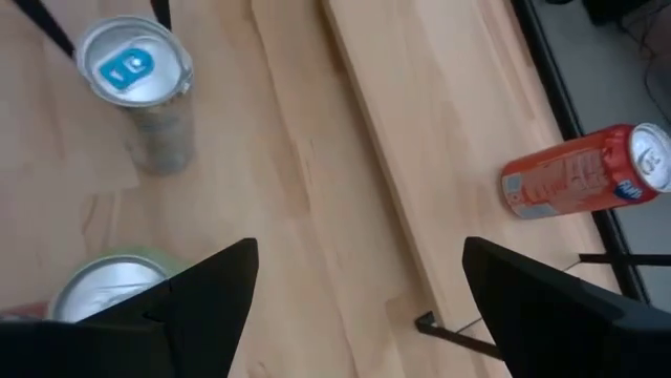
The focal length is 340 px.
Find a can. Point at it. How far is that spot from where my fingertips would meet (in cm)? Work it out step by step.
Where the fingertips would meet: pixel (366, 249), depth ≈ 10.9 cm
Can: pixel (604, 171), depth ≈ 25.7 cm
Ahead = object depth - fingertip depth = 25.7 - 10.9 = 14.8 cm
Right of the fingertips ≈ 19.7 cm
Down from the fingertips ≈ -3.4 cm
Distance = √(ahead² + right² + down²) = √(14.8² + 19.7² + (-3.4)²) = 24.9 cm
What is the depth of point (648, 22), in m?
2.212
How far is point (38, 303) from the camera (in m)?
0.243
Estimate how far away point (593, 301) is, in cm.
6.3
